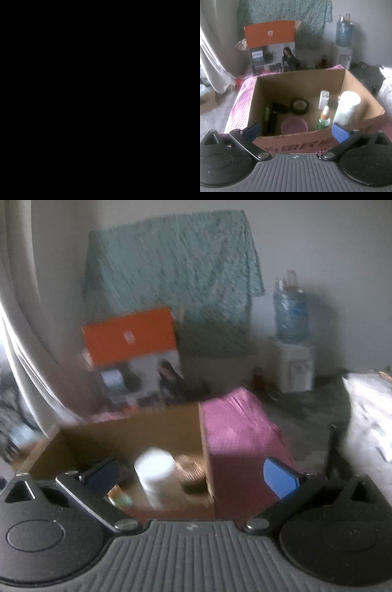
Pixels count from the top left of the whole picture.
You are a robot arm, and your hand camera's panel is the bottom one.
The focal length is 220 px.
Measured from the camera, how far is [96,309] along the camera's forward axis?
1.484 m

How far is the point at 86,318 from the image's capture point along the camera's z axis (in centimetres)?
148.0

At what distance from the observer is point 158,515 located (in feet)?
0.633

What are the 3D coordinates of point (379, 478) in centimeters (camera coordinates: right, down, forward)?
(42.4, 18.3, 36.3)

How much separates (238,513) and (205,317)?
1.424m

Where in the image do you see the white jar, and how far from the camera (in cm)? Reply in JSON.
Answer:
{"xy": [156, 474], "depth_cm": 24.0}

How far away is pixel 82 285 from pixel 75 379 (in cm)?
74.9

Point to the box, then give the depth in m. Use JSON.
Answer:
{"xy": [134, 429], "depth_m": 0.387}

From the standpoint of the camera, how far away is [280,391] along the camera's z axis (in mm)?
1520

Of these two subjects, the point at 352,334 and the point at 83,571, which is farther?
the point at 352,334

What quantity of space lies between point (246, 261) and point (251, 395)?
3.979 feet

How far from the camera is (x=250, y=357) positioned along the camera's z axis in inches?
63.47

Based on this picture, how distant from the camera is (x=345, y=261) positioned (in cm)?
122.4

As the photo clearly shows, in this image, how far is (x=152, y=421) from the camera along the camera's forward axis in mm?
382

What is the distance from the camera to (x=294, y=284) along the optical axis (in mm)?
1223

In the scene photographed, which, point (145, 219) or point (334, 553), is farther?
point (145, 219)

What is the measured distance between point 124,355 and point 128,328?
0.415ft

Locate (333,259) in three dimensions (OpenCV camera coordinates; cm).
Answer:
(104.3, -104.5, 124.0)

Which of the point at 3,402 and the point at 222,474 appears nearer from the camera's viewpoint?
the point at 222,474
